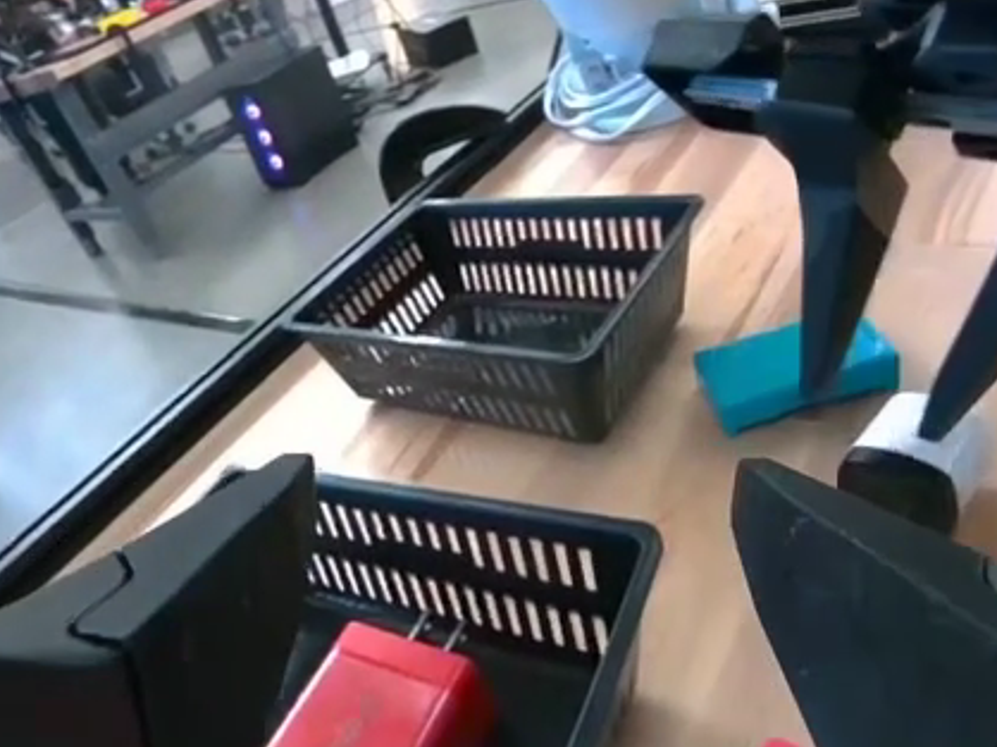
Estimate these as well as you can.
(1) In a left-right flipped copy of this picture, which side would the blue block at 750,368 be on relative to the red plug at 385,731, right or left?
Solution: left
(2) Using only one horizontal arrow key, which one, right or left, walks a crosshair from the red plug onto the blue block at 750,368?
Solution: right
